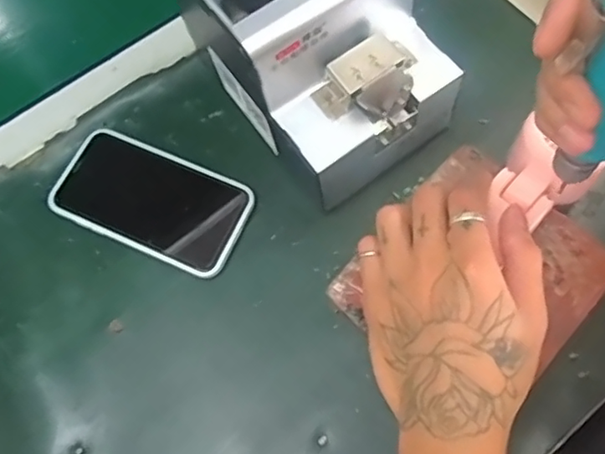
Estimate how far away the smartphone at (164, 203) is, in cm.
43.6
